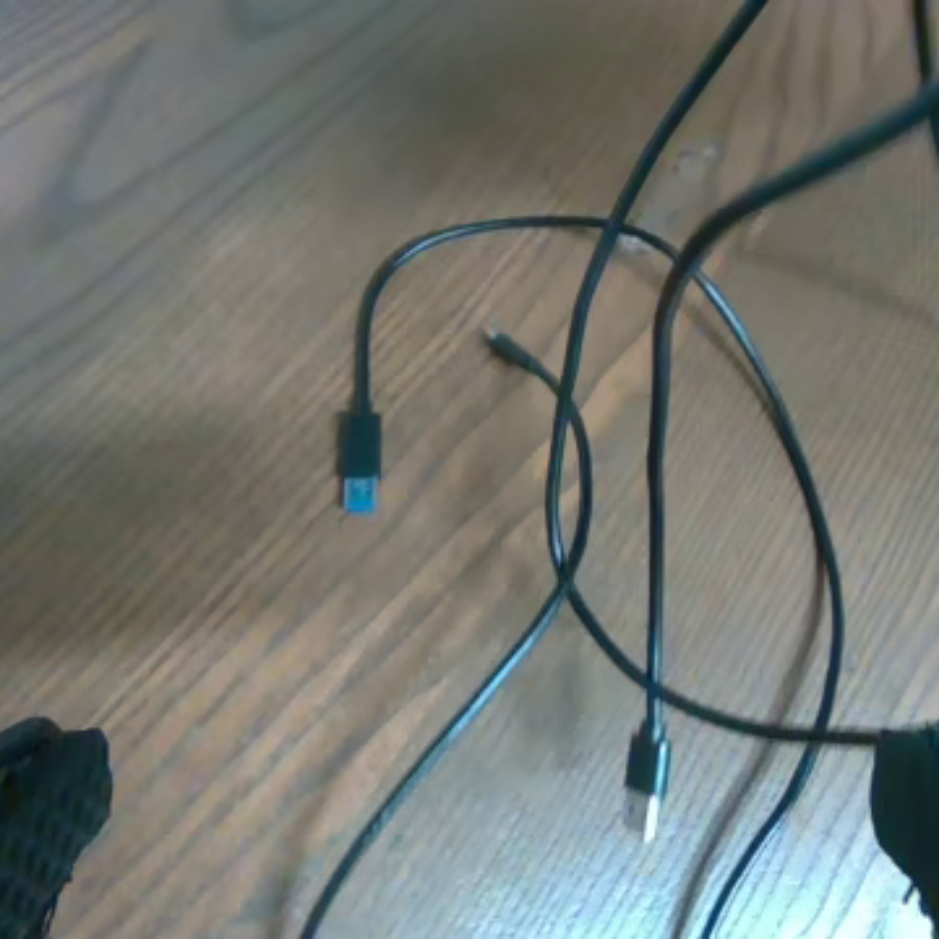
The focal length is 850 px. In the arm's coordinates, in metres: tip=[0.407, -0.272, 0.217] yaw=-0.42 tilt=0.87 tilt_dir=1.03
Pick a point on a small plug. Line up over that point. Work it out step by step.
Small plug: pixel (650, 747)
Where the gripper would land: (401, 809)
Error right in the picture ≈ 0.091 m
Error up in the picture ≈ 0.022 m
Picture right, in the arm's axes = (cos(yaw), sin(yaw)) = (cos(-0.42), sin(-0.42)) = (0.913, -0.408)
Picture up, in the arm's axes = (-sin(yaw), cos(yaw)) = (0.408, 0.913)
Move = error right × picture right + error up × picture up = 0.091 × (0.913, -0.408) + 0.022 × (0.408, 0.913) = (0.092, -0.017) m
Goal = tip + move = (0.407, -0.272) + (0.092, -0.017) = (0.499, -0.289) m
Length of the move = √(0.092² + (-0.017)²) = 0.094 m
Lined up before the move (within 0.02 m)? 0.094 ≥ 0.02, so no
